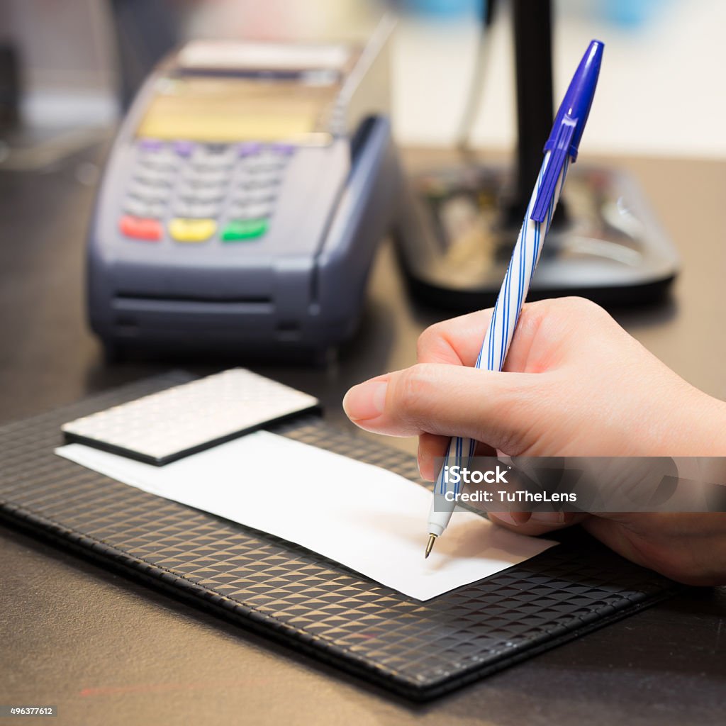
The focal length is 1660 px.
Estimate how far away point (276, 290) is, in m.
0.56
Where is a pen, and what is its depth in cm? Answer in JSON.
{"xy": [523, 262], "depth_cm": 42.9}
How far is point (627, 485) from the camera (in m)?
0.41
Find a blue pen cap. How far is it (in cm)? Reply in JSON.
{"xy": [576, 101], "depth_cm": 43.5}
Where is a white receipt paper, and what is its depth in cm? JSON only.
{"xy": [328, 511], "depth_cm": 44.6}
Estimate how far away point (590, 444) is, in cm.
40.1
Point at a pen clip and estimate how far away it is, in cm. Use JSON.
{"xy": [554, 169], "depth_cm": 43.0}
